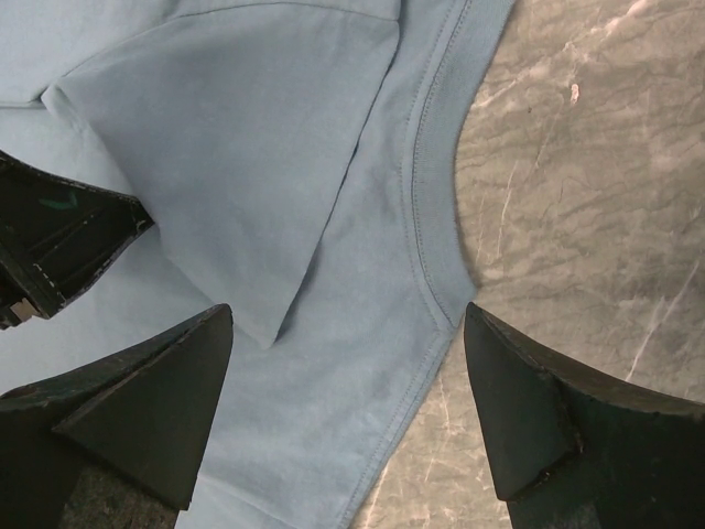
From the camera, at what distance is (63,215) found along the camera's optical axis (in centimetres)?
20.5

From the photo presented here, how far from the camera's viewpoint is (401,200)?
235 millimetres

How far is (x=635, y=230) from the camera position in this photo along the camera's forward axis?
0.208 m

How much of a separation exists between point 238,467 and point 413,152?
9.29 inches

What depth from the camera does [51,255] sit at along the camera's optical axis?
0.650 ft

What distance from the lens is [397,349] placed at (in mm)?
250

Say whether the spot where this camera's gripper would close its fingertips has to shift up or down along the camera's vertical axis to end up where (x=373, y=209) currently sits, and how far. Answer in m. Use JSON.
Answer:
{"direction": "up", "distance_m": 0.047}

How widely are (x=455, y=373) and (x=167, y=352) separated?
17.8 cm

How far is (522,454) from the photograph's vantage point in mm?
93

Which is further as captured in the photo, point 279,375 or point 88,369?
point 279,375

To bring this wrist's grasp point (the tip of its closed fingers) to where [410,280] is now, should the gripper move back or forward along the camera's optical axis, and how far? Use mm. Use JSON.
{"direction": "forward", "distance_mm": 92}

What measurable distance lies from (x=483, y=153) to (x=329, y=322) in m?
0.127

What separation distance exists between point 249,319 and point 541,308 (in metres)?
0.171

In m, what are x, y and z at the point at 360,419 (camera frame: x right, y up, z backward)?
(0.000, -0.096, -0.263)

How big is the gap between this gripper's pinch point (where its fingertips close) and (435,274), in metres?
0.099

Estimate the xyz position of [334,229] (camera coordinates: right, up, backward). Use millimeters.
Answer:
(-15, 18, -248)

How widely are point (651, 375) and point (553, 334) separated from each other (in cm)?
5.1

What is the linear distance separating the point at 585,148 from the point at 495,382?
148 millimetres

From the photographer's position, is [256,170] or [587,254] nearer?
[587,254]

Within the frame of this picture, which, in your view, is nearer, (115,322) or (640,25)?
(640,25)

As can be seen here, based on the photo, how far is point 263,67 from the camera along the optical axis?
0.797 feet

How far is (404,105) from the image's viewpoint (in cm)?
22.6

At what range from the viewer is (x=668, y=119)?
198 mm

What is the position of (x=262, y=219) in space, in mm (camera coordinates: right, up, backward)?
(-59, 25, -258)

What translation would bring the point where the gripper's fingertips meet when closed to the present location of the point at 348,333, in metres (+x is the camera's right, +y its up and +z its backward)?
(-0.002, -0.023, -0.107)

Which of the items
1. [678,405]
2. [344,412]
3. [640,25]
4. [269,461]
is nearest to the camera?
[678,405]

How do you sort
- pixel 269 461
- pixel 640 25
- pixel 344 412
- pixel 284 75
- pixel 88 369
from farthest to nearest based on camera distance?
pixel 269 461, pixel 344 412, pixel 284 75, pixel 640 25, pixel 88 369
